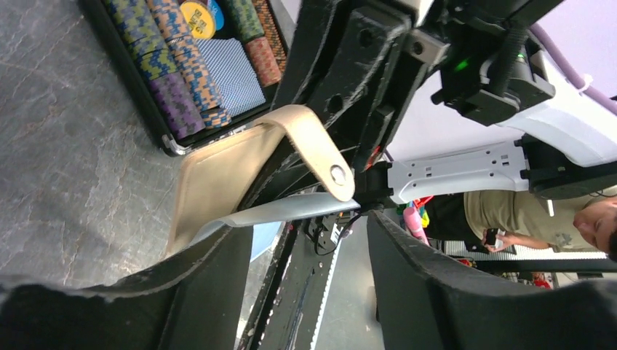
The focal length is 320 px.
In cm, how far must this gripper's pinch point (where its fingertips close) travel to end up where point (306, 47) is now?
8.3

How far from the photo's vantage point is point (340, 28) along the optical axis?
153 millimetres

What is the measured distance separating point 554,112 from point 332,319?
47.5cm

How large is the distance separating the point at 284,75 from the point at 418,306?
0.425 ft

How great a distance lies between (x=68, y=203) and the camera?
0.28 m

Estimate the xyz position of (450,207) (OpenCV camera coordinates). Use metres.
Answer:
(0.728, 0.165, 1.679)

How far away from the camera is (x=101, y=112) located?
31.7 cm

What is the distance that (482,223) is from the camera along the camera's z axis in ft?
5.15

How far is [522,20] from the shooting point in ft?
0.66

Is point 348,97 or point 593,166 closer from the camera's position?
point 348,97

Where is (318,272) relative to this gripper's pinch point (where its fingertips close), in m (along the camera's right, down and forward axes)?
(0.010, 0.155, 0.420)

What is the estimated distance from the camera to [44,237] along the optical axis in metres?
0.26

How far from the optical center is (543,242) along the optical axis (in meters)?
1.38

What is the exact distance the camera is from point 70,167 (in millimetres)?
287

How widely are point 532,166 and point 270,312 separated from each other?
41.6cm

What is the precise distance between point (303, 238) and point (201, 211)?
1.398ft

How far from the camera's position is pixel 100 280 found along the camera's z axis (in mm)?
291

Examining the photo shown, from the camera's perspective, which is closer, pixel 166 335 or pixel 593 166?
pixel 166 335

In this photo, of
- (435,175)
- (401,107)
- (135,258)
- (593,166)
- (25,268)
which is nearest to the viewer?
(401,107)

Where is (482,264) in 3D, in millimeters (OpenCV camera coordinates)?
(2061, 1074, 3835)

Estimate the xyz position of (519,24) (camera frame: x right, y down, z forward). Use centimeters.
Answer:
(13.5, -10.0, 20.5)

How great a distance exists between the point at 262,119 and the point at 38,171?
0.25m

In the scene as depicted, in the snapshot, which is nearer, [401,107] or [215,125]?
[401,107]

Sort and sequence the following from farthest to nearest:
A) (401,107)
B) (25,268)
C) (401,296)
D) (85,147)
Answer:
(85,147) > (25,268) > (401,107) > (401,296)

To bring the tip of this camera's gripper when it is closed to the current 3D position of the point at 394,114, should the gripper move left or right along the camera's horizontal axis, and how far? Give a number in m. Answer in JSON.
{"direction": "right", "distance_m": 0.050}

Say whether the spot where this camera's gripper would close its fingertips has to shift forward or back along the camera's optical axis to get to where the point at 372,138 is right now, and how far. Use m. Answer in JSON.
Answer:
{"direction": "forward", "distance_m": 0.039}

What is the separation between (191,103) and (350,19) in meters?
0.26
